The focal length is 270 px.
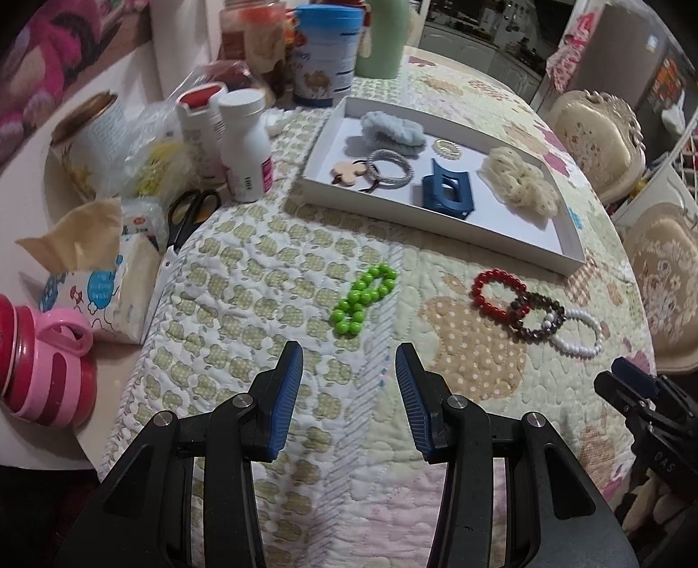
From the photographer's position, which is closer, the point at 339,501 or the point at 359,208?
the point at 339,501

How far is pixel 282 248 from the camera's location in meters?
0.235

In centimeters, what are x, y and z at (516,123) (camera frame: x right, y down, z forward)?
(39.2, -37.3, 47.0)

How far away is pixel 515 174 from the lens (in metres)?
0.296

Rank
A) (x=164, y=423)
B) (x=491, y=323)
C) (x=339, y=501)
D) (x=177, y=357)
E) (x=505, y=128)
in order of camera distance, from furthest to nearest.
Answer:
(x=505, y=128) → (x=491, y=323) → (x=177, y=357) → (x=339, y=501) → (x=164, y=423)

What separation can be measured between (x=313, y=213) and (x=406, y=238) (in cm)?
9.3

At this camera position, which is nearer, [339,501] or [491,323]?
[339,501]

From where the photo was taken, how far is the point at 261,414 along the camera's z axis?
0.241 ft

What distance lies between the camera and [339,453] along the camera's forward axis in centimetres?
16.4

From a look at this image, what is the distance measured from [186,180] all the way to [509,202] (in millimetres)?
383

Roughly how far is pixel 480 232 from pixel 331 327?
0.165 metres

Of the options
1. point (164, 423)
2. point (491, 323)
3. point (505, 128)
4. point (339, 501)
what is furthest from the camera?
point (505, 128)

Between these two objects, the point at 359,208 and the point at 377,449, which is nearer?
the point at 377,449

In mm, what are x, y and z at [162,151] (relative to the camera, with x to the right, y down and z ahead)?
(-195, -139, 212)

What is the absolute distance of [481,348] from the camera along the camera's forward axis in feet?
0.694

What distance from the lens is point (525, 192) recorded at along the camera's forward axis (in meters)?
0.280

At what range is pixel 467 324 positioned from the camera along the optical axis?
0.221 metres

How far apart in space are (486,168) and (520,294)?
187 millimetres

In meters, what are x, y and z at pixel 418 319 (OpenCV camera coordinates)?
(0.057, 0.029, 0.218)

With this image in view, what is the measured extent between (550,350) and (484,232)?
13.9 cm

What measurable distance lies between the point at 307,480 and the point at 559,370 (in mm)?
254

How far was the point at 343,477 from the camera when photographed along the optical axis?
15.6cm

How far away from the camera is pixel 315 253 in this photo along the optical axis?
0.776 feet
